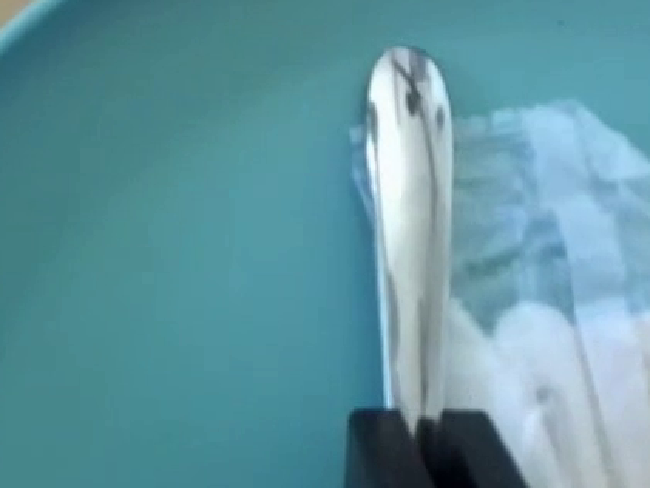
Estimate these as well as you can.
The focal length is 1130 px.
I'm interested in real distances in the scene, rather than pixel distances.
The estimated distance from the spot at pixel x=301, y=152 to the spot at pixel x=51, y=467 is 6.6 centimetres.
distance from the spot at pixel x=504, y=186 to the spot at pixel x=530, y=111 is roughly 1.5 centimetres
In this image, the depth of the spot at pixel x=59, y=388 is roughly 17.4 centimetres.
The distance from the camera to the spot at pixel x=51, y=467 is 17.1 centimetres.
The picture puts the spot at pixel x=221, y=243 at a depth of 18.5 centimetres.
